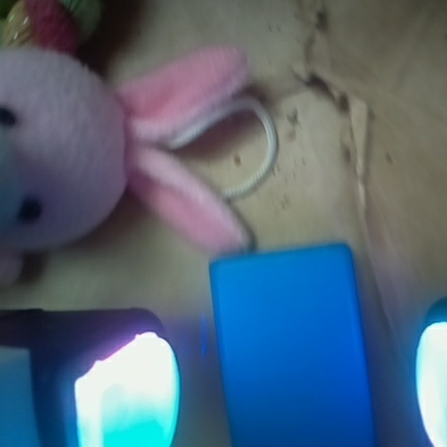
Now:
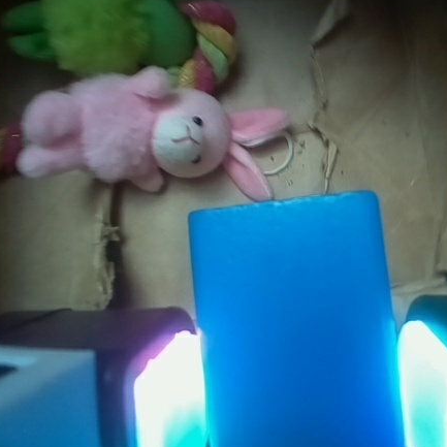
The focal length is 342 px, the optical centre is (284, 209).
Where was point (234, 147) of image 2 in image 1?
[147, 154]
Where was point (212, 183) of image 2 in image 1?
[127, 238]
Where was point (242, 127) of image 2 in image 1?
[152, 108]
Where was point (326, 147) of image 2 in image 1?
[345, 111]
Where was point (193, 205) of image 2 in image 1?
[100, 290]
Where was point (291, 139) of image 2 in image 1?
[267, 113]
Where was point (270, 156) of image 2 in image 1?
[234, 156]
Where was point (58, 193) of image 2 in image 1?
out of view
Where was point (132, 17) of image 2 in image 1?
out of view
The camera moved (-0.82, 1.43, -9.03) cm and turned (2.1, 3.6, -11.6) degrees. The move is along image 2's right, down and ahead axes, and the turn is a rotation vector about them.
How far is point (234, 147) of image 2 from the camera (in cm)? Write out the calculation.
Same point in image 1: (147, 154)
Lens distortion: small
Corrected for the turn = (147, 154) rotated by (-2.1, -3.6, 11.6) degrees = (136, 136)
Parallax in x = 136 - 234 = -98 px
Pixels from centre = 136 - 284 = -148 px
Depth = (focal length * move right - pixels from centre * move ahead) / parallax = (342 * (-0.82) - (-148) * (-9.03)) / (-98) = (-280.44 - 1336.44) / (-98) = -1616.88 / (-98) = 16.5 cm
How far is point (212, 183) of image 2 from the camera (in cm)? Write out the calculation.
Same point in image 1: (127, 238)
Lens distortion: small
Corrected for the turn = (127, 238) rotated by (-2.1, -3.6, 11.6) degrees = (96, 216)
Parallax in x = 96 - 212 = -116 px
Pixels from centre = 96 - 284 = -188 px
Depth = (focal length * move right - pixels from centre * move ahead) / parallax = (342 * (-0.82) - (-188) * (-9.03)) / (-116) = (-280.44 - 1697.64) / (-116) = -1978.08 / (-116) = 17.1 cm
